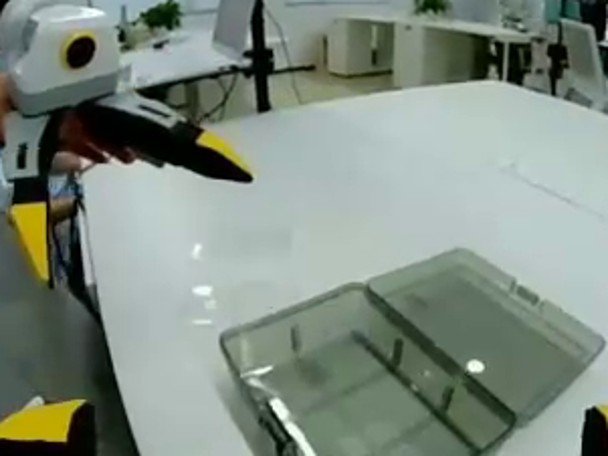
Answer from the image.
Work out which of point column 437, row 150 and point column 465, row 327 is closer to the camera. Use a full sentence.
In the depth comparison of point column 437, row 150 and point column 465, row 327, the closer one is point column 465, row 327.

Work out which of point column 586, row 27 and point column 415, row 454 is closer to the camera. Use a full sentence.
In the depth comparison of point column 586, row 27 and point column 415, row 454, the closer one is point column 415, row 454.

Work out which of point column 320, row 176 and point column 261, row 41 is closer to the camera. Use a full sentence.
In the depth comparison of point column 320, row 176 and point column 261, row 41, the closer one is point column 320, row 176.

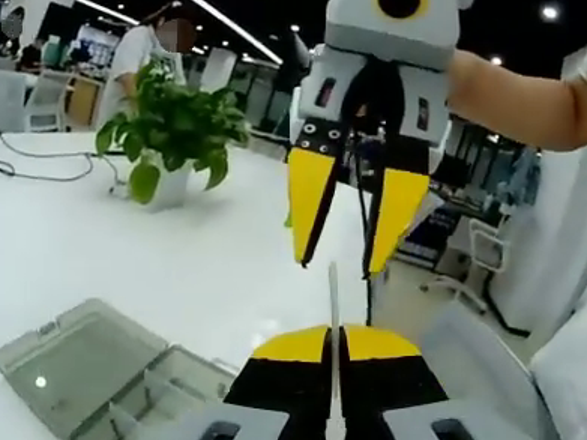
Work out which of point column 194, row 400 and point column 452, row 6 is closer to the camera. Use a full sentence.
In the depth comparison of point column 194, row 400 and point column 452, row 6, the closer one is point column 452, row 6.

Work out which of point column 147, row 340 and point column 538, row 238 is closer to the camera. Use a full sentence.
In the depth comparison of point column 147, row 340 and point column 538, row 238, the closer one is point column 147, row 340.

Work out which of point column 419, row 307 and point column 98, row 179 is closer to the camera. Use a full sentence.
In the depth comparison of point column 419, row 307 and point column 98, row 179, the closer one is point column 98, row 179.

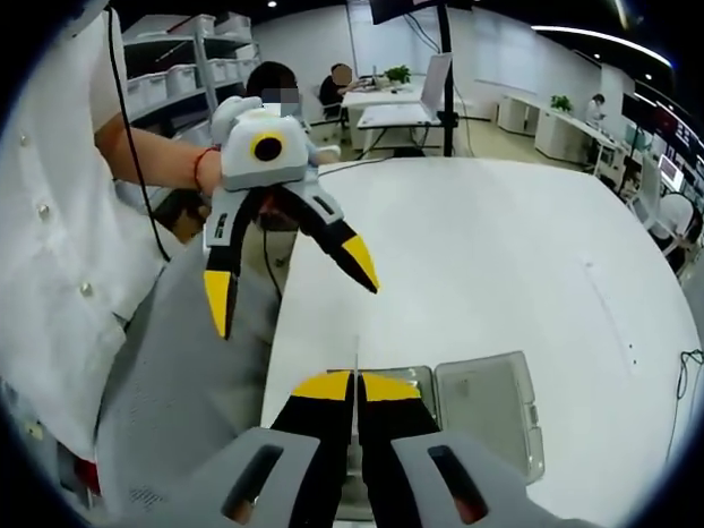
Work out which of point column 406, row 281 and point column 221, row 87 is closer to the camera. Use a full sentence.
In the depth comparison of point column 406, row 281 and point column 221, row 87, the closer one is point column 406, row 281.

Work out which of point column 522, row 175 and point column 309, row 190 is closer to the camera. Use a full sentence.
In the depth comparison of point column 522, row 175 and point column 309, row 190, the closer one is point column 309, row 190.

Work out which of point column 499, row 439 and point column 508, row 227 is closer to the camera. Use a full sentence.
In the depth comparison of point column 499, row 439 and point column 508, row 227, the closer one is point column 499, row 439.

